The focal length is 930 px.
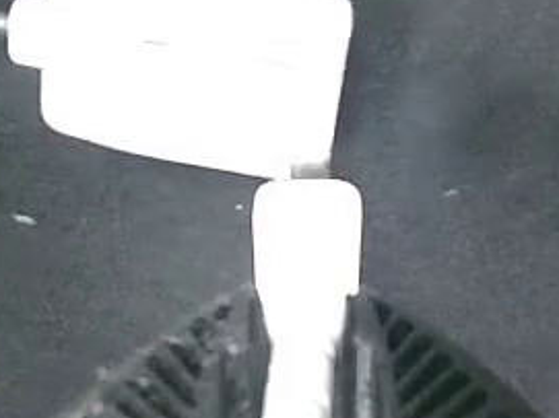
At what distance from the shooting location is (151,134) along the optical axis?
160mm

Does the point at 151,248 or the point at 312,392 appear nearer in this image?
the point at 312,392

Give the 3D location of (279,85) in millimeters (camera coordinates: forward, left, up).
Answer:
(150, 0, 20)

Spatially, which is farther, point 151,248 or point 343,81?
point 151,248

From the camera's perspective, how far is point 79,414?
10.6cm

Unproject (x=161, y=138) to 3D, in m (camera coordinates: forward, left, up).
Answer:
(0.159, 0.020, 0.012)

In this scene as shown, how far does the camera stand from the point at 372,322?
4.98 inches

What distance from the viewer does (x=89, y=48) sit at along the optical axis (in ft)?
0.513

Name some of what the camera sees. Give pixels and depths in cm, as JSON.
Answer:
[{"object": "white plug", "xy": [306, 272], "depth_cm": 13.6}, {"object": "white outlet socket", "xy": [186, 60], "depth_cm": 15.2}]

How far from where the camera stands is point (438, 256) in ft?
0.613

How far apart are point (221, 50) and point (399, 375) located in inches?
2.48

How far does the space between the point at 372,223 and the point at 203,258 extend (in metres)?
0.036

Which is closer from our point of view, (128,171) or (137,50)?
(137,50)

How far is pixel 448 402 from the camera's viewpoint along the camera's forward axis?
108 mm

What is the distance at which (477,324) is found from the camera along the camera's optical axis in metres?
0.194

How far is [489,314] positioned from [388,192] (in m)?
0.036

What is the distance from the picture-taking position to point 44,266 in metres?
0.198
